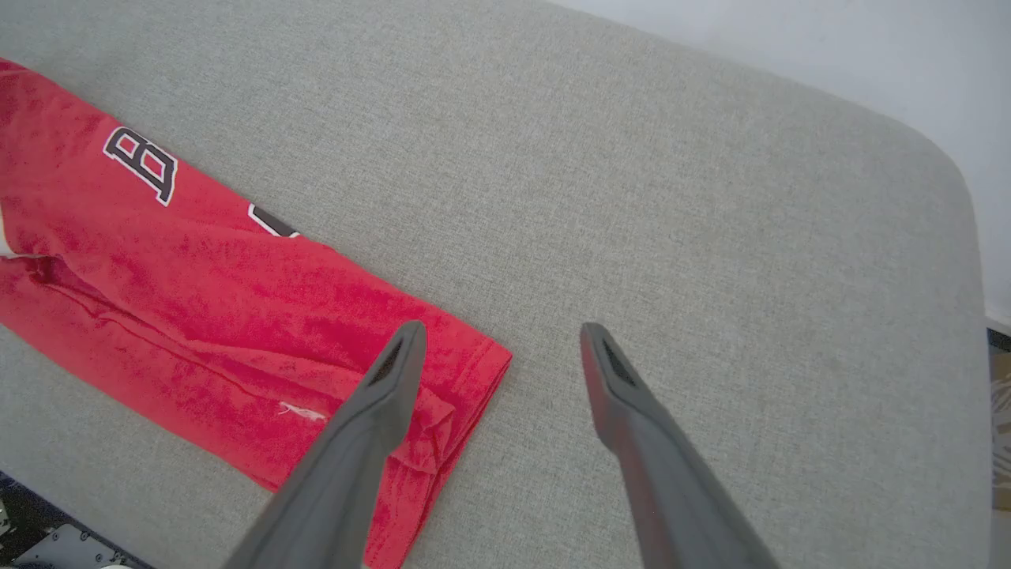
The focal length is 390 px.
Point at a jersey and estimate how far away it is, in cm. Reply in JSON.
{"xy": [197, 316], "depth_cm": 21.7}
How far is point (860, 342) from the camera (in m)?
0.231
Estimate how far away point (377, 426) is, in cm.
7.9
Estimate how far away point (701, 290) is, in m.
0.235
